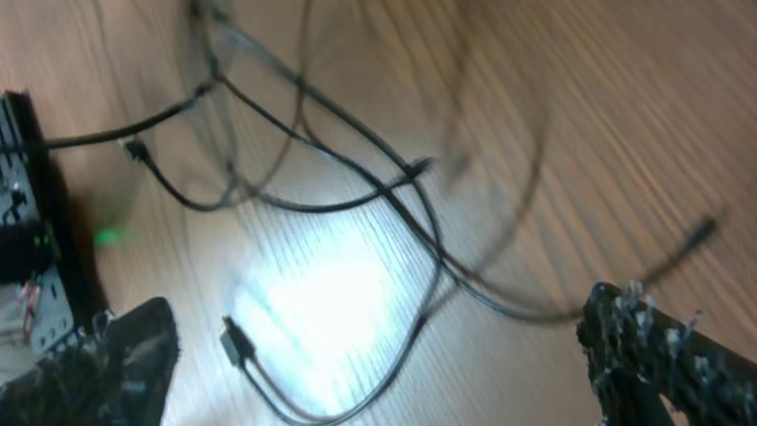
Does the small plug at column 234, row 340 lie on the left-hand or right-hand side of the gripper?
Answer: Left.
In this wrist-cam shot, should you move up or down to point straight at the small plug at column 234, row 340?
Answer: Down.
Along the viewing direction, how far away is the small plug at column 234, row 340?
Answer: 39.0 centimetres.
